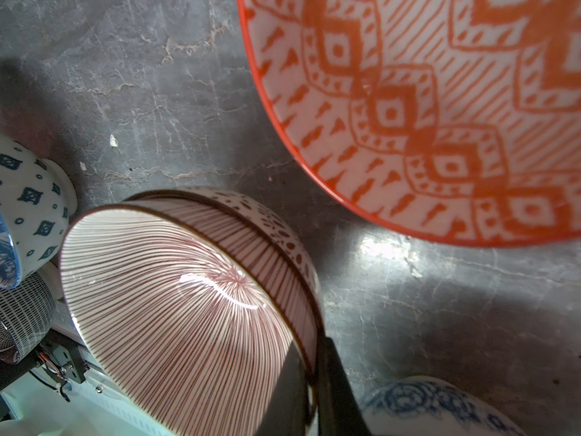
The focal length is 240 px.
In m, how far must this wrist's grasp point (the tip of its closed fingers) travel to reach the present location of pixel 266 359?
0.05

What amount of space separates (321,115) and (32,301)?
326mm

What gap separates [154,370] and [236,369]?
4.2 centimetres

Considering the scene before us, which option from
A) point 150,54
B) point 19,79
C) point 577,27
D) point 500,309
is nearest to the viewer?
point 577,27

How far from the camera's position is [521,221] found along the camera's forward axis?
0.06m

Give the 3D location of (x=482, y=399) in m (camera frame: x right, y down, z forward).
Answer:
(0.114, 0.100, 0.138)

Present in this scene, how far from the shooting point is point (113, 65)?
6.37 inches

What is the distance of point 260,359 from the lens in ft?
0.45

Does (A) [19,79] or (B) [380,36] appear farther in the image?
(A) [19,79]

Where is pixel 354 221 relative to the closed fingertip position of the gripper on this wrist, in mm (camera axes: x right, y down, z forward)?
(28, -47, 36)

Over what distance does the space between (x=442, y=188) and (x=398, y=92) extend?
0.04 metres

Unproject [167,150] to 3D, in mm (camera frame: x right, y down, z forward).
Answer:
(-80, -42, 168)

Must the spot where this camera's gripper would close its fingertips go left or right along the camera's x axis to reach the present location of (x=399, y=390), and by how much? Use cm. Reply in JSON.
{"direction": "right", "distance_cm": 4.6}

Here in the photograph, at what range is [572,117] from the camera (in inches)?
2.55

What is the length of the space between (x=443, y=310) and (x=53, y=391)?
24.27 inches

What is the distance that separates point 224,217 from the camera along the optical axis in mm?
86

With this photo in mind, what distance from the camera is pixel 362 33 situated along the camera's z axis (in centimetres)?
8.8

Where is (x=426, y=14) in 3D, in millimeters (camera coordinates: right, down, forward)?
(49, -68, 83)

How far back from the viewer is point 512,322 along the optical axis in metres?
0.12

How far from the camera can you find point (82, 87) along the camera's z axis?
179mm

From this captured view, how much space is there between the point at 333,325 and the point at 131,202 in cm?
13.4

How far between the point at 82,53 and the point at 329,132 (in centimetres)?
18.8

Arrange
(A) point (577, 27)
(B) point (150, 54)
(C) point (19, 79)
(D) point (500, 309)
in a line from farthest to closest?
1. (C) point (19, 79)
2. (B) point (150, 54)
3. (D) point (500, 309)
4. (A) point (577, 27)

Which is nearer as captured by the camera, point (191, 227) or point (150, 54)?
point (191, 227)

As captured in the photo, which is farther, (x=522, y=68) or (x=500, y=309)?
(x=500, y=309)

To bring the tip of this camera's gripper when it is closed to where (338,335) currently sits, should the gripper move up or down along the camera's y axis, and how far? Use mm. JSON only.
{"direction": "down", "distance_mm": 25}

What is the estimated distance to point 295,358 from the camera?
0.08 m
